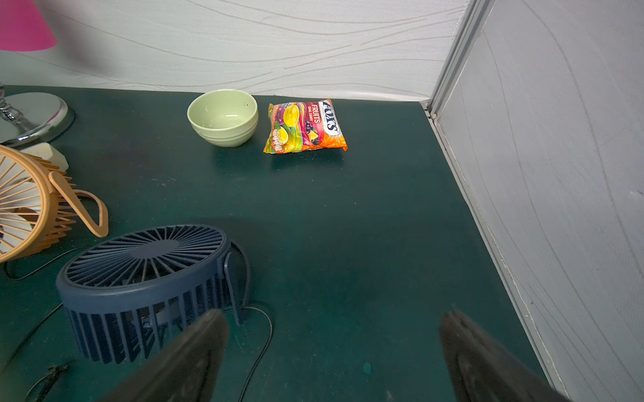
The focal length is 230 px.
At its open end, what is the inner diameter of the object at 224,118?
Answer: 107 mm
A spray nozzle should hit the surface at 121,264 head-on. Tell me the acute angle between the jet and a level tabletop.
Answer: 54 deg
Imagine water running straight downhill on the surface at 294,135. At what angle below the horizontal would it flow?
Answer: 27 deg
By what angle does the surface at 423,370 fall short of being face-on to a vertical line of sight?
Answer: 0 deg
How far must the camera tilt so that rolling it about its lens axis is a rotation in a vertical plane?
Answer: 54 deg
